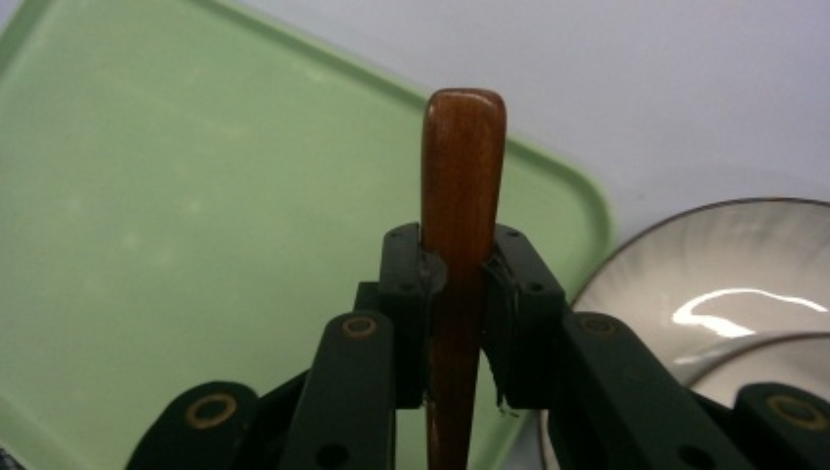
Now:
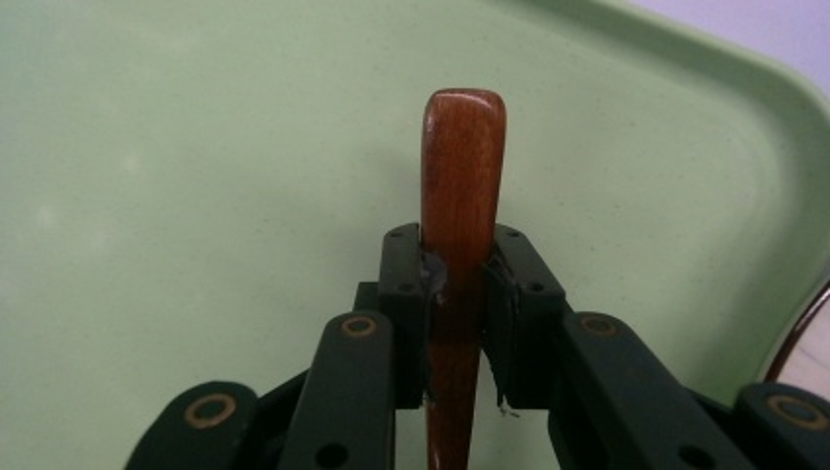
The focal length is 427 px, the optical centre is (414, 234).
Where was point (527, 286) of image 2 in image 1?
on the gripper
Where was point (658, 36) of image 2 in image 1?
[519, 147]
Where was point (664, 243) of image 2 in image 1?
hidden
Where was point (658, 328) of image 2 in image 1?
hidden
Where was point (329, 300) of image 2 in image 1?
[323, 299]
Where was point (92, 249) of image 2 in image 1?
[164, 264]
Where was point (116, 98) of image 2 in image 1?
[189, 166]
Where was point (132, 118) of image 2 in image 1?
[198, 179]
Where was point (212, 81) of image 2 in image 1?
[254, 158]
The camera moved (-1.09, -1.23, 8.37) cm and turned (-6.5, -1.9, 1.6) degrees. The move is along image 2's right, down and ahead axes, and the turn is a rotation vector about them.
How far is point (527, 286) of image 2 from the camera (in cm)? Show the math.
Match in image 1: it moves with the camera, so can't triangulate
Estimated depth: about 7.7 cm
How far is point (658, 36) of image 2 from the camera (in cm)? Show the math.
Match in image 1: (519, 147)
Lens distortion: small
Without the rotation = (519, 147) rotated by (6.5, 1.9, -1.6) degrees = (534, 91)
Parallax in x = 534 - 658 = -124 px
Pixels from centre = 534 - 414 = 120 px
Depth = (focal length * move right - pixels from centre * move ahead) / parallax = (427 * (-1.09) - 120 * 8.37) / (-124) = (-465.43 - 1004.4) / (-124) = -1469.83 / (-124) = 11.9 cm
